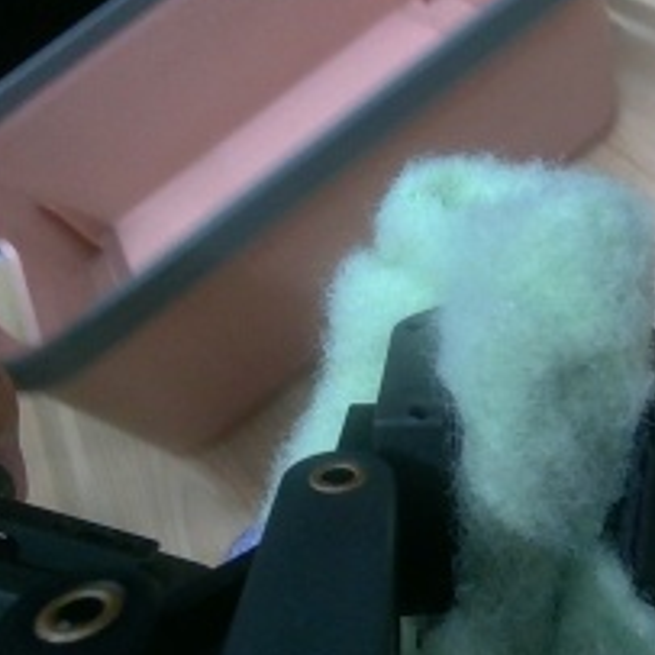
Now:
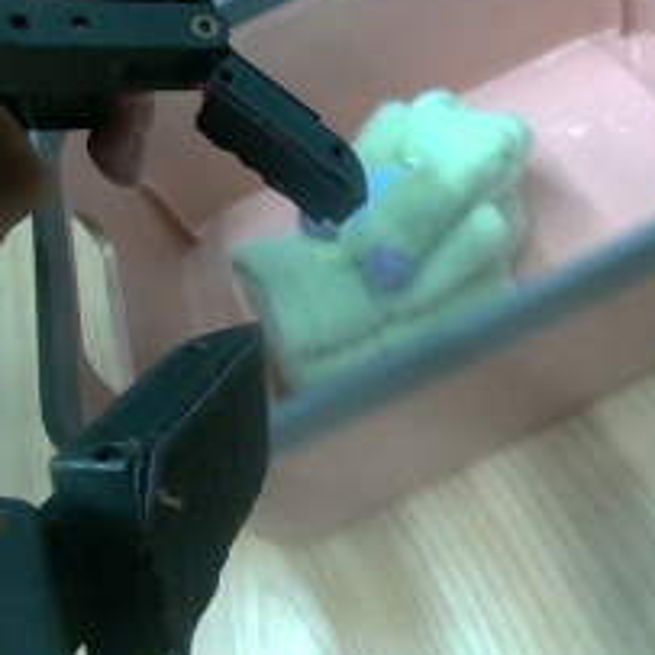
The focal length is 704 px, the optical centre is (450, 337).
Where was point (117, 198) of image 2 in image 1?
[14, 213]
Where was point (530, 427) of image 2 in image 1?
hidden
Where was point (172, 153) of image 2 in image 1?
[55, 171]
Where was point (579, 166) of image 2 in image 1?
hidden
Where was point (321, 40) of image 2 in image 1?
[164, 56]
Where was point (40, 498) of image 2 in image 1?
out of view
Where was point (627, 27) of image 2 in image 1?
out of view
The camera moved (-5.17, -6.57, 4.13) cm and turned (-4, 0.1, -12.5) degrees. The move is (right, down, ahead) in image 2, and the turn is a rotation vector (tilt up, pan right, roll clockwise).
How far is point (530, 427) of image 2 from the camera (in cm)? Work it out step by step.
Match in image 1: hidden, so can't triangulate
Estimated depth: about 23.7 cm
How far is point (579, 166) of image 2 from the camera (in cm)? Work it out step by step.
Match in image 1: hidden, so can't triangulate
Estimated depth: about 29.6 cm
